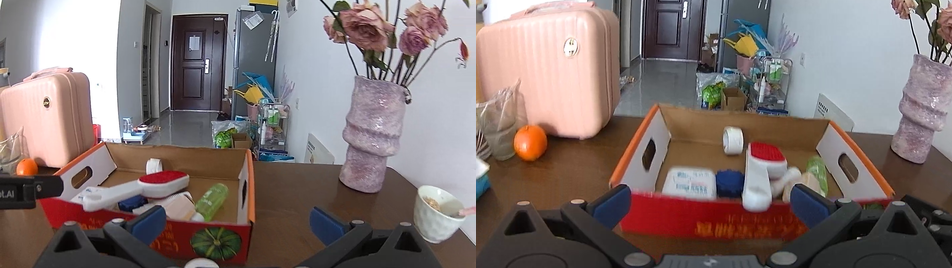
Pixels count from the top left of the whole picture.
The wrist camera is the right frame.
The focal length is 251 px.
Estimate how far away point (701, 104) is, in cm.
257.4
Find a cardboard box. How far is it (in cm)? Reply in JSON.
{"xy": [659, 146], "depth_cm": 38.8}
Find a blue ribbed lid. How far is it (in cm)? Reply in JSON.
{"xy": [729, 182], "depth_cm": 33.4}
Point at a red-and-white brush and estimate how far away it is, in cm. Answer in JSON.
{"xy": [761, 169], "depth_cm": 28.3}
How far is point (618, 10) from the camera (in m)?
3.227
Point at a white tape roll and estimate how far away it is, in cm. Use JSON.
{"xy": [733, 138], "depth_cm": 40.6}
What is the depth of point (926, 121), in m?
0.390
